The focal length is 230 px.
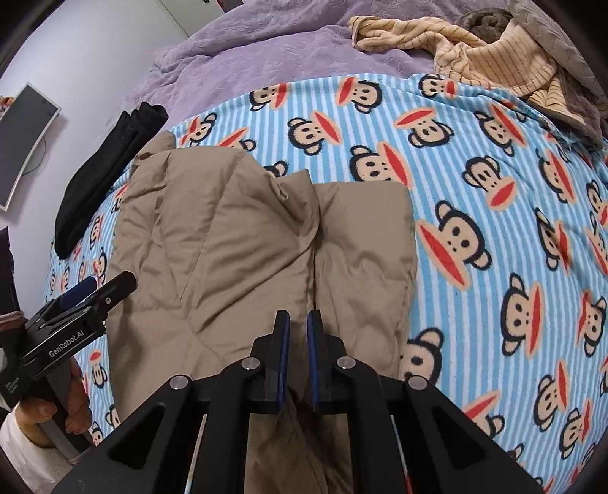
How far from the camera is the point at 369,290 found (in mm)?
125

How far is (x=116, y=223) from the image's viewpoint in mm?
196

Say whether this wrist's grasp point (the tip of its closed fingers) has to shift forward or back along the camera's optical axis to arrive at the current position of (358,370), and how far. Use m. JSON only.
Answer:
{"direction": "back", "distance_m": 0.056}

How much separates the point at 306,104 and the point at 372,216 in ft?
0.900

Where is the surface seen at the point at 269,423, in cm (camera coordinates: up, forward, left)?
(-8.7, 10.0, 1.5)

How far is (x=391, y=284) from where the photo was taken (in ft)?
0.404

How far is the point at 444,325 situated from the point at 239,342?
0.178 m

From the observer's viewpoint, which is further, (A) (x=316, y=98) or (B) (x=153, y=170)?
(A) (x=316, y=98)

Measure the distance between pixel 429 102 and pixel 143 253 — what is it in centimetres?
40.5

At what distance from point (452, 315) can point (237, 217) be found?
0.203 meters

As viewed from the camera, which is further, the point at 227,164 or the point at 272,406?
the point at 227,164

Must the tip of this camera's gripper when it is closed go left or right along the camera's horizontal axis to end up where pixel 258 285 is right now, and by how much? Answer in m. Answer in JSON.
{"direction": "left", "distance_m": 0.025}

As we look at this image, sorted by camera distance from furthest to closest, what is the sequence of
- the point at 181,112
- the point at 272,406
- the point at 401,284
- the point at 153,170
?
1. the point at 181,112
2. the point at 153,170
3. the point at 401,284
4. the point at 272,406

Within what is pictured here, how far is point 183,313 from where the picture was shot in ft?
0.456

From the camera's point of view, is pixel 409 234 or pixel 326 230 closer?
pixel 409 234

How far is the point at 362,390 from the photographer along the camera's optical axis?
6.2 cm

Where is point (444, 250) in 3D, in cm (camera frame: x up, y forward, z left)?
(0.8, 19.9, -14.5)

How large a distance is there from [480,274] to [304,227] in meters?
0.183

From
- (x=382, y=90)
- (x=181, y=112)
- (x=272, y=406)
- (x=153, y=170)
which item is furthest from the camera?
(x=181, y=112)

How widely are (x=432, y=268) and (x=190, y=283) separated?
208 mm

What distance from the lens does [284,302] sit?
0.135 meters

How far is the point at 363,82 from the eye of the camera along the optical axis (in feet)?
0.924

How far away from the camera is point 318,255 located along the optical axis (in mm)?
153

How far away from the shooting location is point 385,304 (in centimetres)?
11.8

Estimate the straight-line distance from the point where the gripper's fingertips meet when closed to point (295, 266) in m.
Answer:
0.037

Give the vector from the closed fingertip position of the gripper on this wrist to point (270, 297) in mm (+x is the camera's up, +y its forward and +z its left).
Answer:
(14, 8, 18)

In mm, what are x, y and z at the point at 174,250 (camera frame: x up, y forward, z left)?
(6, 150, 88)
